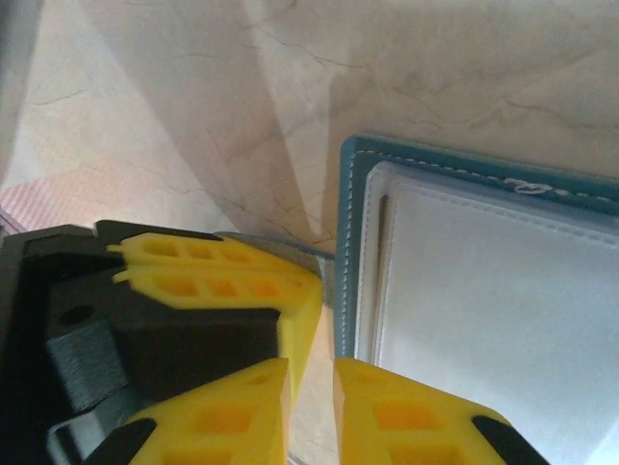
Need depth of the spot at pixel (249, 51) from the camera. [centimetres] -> 10.7 cm
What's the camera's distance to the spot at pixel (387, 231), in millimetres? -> 90 mm
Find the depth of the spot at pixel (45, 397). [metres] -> 0.075 m
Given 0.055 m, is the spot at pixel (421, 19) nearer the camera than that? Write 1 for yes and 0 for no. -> 0
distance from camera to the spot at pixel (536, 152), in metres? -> 0.073 m
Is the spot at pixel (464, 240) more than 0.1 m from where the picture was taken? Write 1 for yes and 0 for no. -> 0
